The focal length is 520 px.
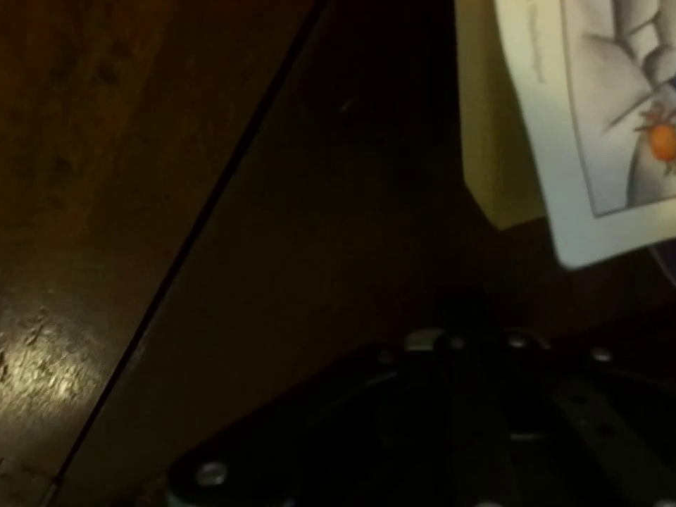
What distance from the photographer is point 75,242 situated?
22.4 centimetres

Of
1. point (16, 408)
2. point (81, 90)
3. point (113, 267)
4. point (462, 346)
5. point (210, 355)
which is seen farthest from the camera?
point (16, 408)

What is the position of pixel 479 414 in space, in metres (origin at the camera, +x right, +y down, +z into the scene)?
(0.025, 0.029, 0.092)

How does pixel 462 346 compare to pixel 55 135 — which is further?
pixel 55 135

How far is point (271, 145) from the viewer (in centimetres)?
19.5

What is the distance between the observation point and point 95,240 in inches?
8.75

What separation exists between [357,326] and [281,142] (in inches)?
3.81

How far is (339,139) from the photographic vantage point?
0.193 m

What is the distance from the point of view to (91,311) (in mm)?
244

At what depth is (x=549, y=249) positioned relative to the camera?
219mm

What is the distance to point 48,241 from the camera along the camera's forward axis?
22.5 cm

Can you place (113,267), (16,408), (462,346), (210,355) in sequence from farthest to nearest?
(16,408) → (210,355) → (113,267) → (462,346)

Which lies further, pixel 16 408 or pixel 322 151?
pixel 16 408

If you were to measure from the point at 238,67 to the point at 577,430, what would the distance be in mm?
153

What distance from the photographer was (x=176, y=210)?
212 mm

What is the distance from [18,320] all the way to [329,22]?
19.8 centimetres

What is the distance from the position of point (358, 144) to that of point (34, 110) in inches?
4.64

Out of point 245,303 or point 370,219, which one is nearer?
point 370,219

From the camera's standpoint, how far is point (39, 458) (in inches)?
12.04

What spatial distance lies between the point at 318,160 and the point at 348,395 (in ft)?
0.371

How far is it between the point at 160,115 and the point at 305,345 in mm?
123

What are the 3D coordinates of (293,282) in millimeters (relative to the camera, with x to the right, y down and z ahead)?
(-20, 13, 231)

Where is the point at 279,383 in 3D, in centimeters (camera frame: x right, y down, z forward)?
(-3.0, 6.7, 26.8)
